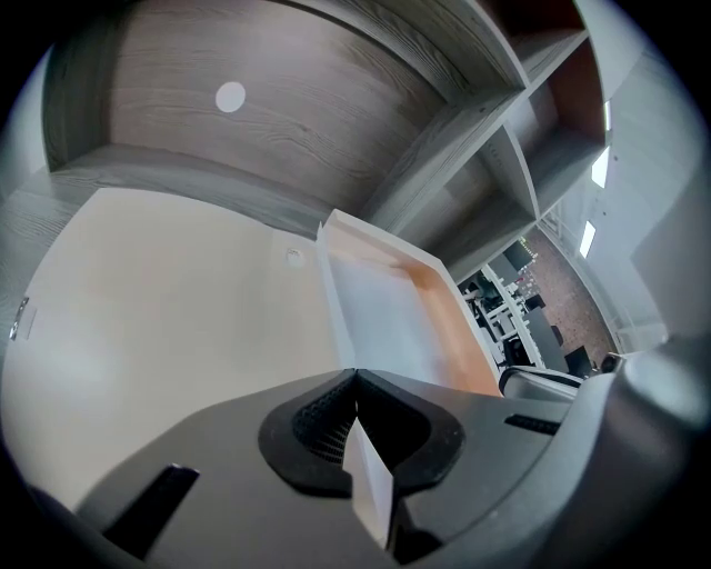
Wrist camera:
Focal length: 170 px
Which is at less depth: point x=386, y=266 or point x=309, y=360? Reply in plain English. Point x=386, y=266 and point x=309, y=360 differ in depth, and the closer of them is point x=309, y=360.
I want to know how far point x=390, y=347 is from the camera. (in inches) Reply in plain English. The range from the camera to point x=390, y=347 is 7.3 in.
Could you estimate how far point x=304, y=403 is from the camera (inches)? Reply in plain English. From the lens, point x=304, y=403 is about 2.5 in away.
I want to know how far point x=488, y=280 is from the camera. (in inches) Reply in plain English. The z-distance from the camera to point x=488, y=280 is 78.8 in.
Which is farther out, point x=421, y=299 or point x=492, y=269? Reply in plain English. Of the two, point x=421, y=299 and point x=492, y=269, the farther is point x=492, y=269.
